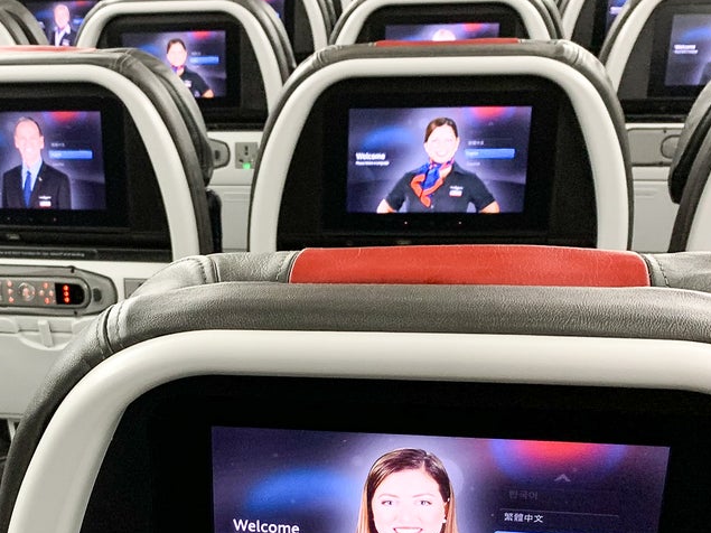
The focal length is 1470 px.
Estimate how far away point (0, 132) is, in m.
1.616
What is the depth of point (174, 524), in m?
0.811
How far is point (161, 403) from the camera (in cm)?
78.1
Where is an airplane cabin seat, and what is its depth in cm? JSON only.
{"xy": [493, 142], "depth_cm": 152.9}
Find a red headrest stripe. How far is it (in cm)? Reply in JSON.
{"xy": [470, 265], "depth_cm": 73.3}
